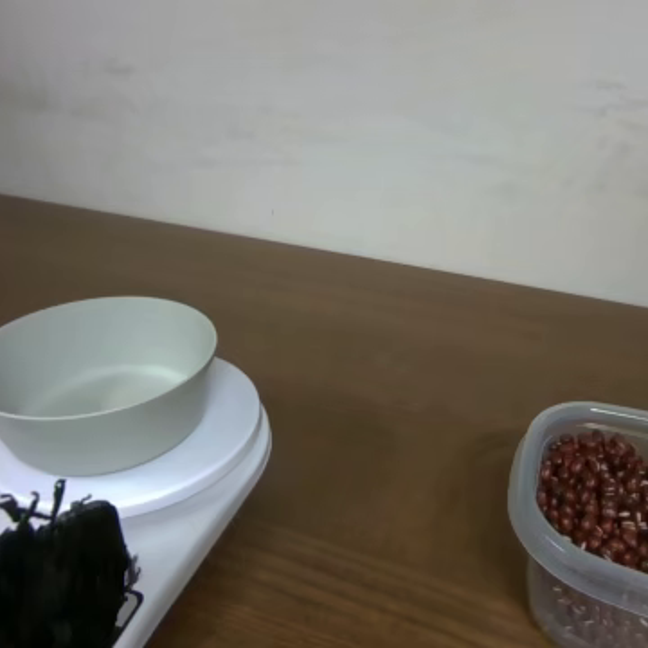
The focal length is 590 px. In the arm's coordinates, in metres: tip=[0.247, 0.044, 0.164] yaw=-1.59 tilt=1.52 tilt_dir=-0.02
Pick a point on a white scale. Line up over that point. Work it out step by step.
White scale: pixel (175, 495)
Where the gripper would land: below the picture
Error right in the picture ≈ -0.110 m
Error up in the picture ≈ 0.147 m
Picture right, in the arm's axes = (cos(yaw), sin(yaw)) = (cos(-1.59), sin(-1.59)) = (-0.019, -1.000)
Picture up, in the arm's axes = (-sin(yaw), cos(yaw)) = (1.000, -0.019)
Move = error right · picture right + error up · picture up = -0.110 · (-0.019, -1.000) + 0.147 · (1.000, -0.019) = (0.149, 0.107) m
Goal = tip + move = (0.247, 0.044) + (0.149, 0.107) = (0.396, 0.151) m
Distance to move = √(0.149² + 0.107²) = 0.183 m
Lined up before moving (within 0.02 m)? 0.183 ≥ 0.02, so no
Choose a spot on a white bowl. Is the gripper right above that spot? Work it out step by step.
White bowl: pixel (83, 377)
Where the gripper would land: below the picture
Error right in the picture ≈ -0.192 m
Error up in the picture ≈ 0.225 m
Picture right, in the arm's axes = (cos(yaw), sin(yaw)) = (cos(-1.59), sin(-1.59)) = (-0.019, -1.000)
Picture up, in the arm's axes = (-sin(yaw), cos(yaw)) = (1.000, -0.019)
Move = error right · picture right + error up · picture up = -0.192 · (-0.019, -1.000) + 0.225 · (1.000, -0.019) = (0.229, 0.188) m
Goal = tip + move = (0.247, 0.044) + (0.229, 0.188) = (0.476, 0.232) m
Distance to move = √(0.229² + 0.188²) = 0.296 m
Lined up (within 0.02 m)? 0.296 ≥ 0.02, so no
